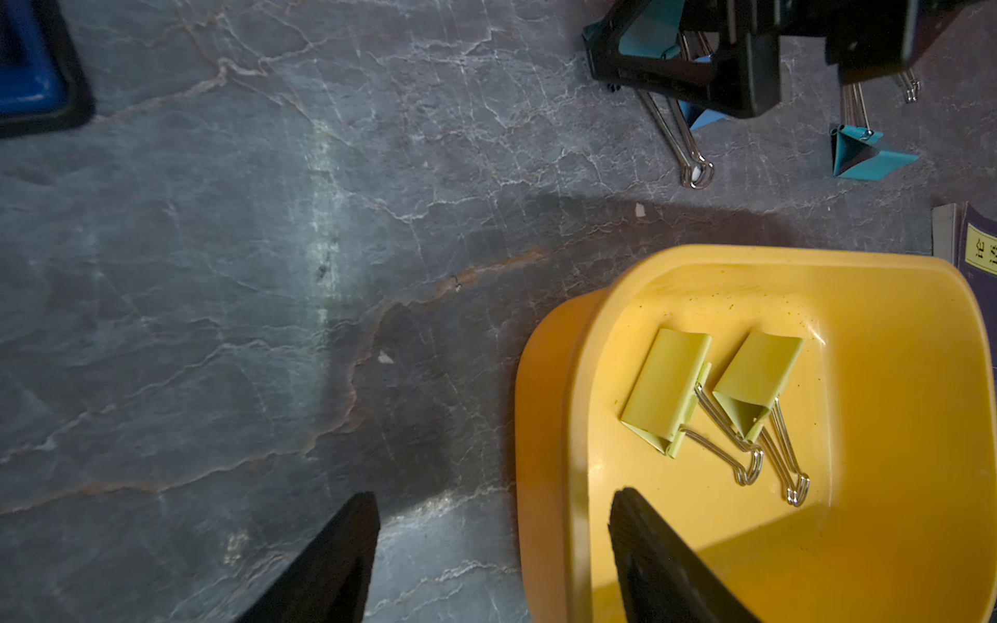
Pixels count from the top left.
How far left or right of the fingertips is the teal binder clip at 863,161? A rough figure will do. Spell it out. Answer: Right ten inches
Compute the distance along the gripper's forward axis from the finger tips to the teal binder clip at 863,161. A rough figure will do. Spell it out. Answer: Seven inches
